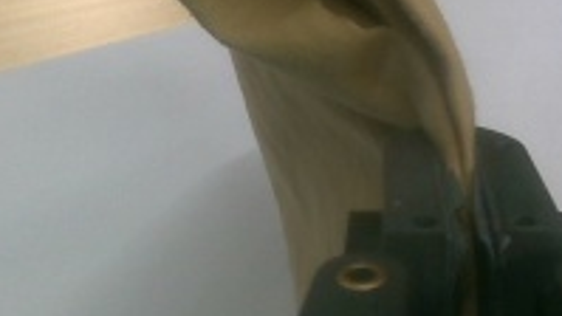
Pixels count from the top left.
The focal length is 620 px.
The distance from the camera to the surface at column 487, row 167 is 3.7 inches.
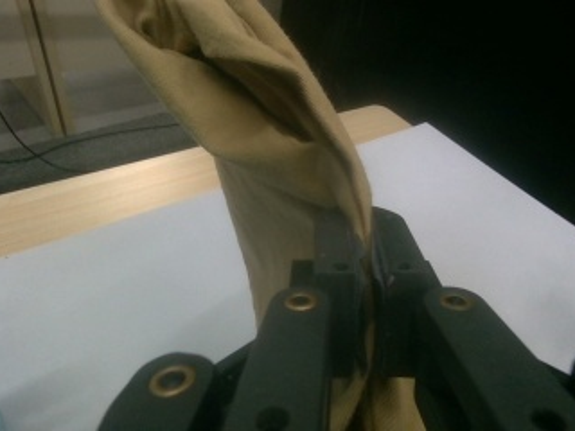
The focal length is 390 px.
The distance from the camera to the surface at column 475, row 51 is 38.9 inches.
